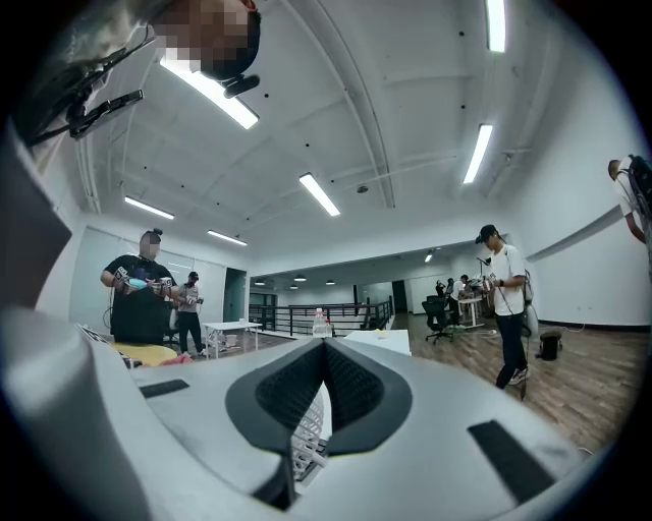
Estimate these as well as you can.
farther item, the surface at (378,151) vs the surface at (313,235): the surface at (313,235)
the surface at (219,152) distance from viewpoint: 2.1 meters
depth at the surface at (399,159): 2.3 meters
